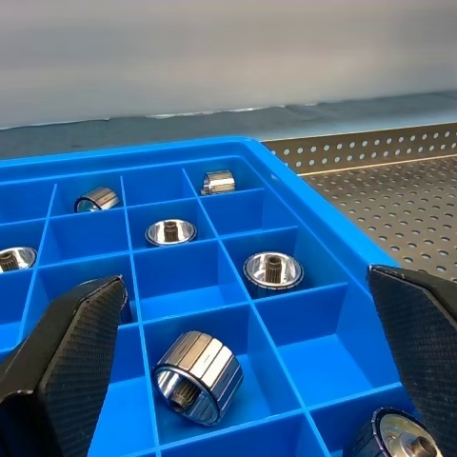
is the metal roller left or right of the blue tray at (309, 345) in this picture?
left
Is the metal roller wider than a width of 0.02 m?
Yes.
